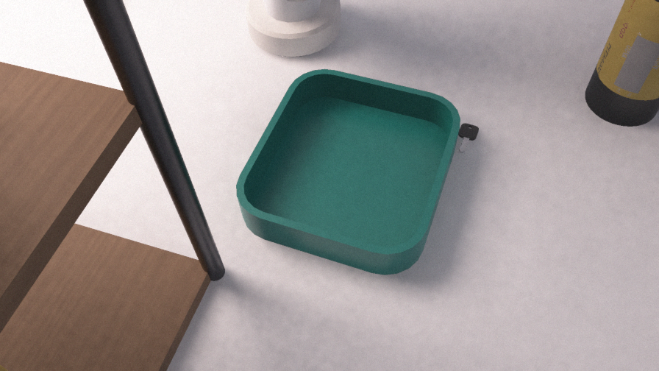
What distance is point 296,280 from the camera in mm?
544

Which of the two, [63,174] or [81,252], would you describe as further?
[81,252]

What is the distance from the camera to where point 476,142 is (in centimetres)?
63.0

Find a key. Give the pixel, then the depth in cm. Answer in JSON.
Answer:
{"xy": [467, 135], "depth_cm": 63.2}

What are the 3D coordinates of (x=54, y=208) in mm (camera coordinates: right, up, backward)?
(-146, -12, -317)

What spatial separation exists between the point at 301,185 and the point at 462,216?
162mm

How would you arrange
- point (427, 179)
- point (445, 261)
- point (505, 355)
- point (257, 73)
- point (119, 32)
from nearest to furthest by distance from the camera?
point (119, 32)
point (505, 355)
point (445, 261)
point (427, 179)
point (257, 73)

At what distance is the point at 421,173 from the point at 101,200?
32.4cm

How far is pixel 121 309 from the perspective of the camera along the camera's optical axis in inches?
20.34

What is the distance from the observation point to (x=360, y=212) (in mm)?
581

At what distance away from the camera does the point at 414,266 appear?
1.797 ft

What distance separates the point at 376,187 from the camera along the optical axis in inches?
23.51

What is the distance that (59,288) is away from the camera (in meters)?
0.53

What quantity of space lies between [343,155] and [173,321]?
0.24 metres

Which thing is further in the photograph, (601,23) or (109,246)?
(601,23)

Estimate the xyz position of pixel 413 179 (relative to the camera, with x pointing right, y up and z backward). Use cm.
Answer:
(8.5, 0.6, -60.1)

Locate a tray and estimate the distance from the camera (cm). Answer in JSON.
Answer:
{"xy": [351, 170], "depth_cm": 61.0}

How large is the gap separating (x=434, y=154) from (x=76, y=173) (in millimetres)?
381

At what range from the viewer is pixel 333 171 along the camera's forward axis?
61.0 centimetres
